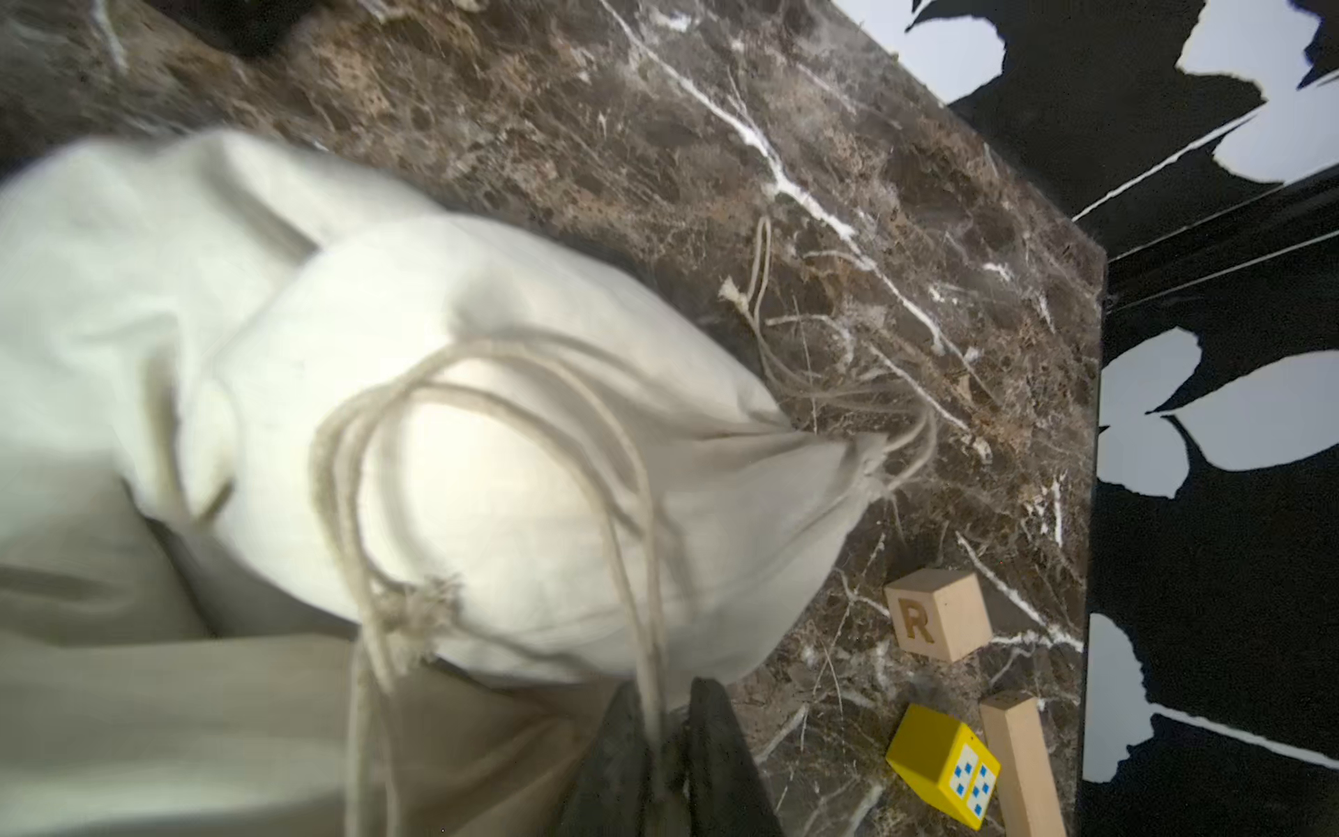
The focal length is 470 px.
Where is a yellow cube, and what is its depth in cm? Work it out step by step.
Position in the image: (941, 757)
Opposite edges: (925, 800), (966, 727)
Size in the image = sqrt((966 - 925)**2 + (800 - 727)**2) = 84 px
Actual size ~ 3.5 cm
Depth = focal length * actual size / size in the image = 470 * 3.5 / 84 = 19.6 cm
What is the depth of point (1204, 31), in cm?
29.0
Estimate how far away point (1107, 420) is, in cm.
40.7
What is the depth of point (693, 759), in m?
0.07
